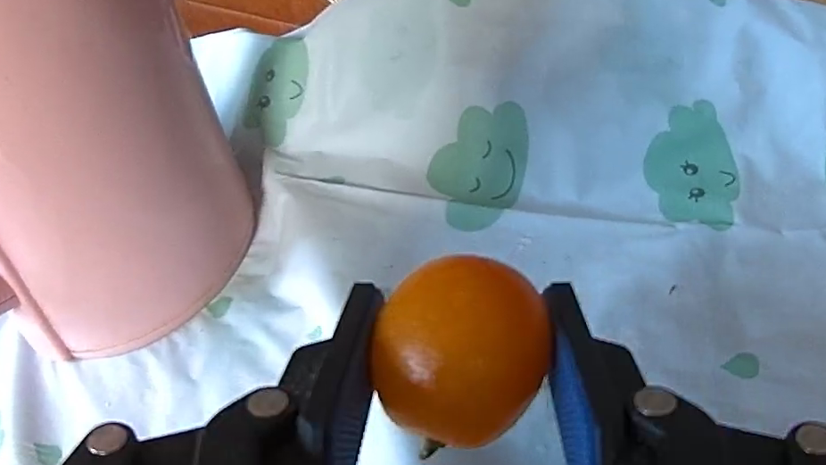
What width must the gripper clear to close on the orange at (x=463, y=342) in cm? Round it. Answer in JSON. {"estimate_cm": 3}
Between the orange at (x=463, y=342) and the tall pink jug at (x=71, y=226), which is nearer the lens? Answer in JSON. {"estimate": "orange"}
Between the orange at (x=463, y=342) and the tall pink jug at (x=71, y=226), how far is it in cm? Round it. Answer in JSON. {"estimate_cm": 15}
